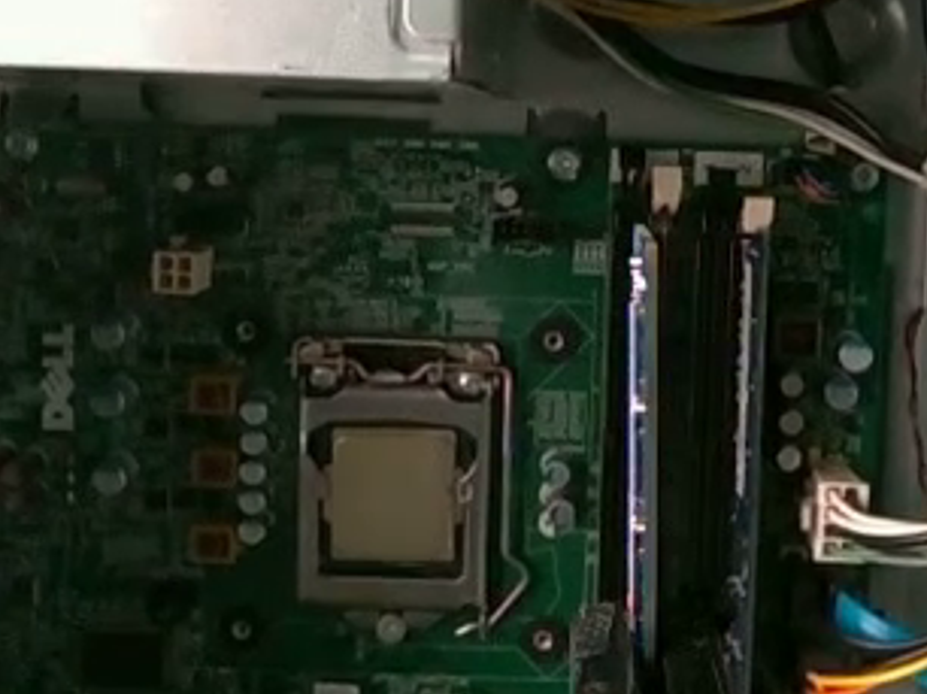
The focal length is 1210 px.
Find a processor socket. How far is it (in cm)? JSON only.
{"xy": [404, 416], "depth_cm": 29.0}
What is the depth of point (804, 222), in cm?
29.3
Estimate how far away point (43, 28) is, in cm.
14.9
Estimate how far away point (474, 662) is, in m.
0.298
